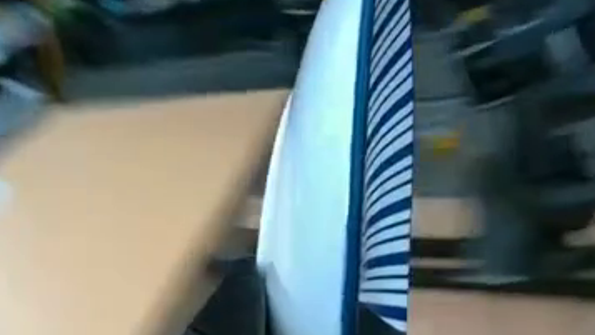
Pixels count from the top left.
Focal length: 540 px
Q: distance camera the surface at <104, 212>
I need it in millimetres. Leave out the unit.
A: 955
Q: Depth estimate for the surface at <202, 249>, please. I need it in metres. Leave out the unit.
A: 0.813
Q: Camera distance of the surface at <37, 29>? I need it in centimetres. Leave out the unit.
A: 232.9
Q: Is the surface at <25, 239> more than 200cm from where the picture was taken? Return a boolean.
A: False
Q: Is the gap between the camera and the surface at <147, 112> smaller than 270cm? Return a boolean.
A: True
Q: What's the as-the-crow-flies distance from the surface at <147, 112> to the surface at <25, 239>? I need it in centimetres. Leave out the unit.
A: 50.7
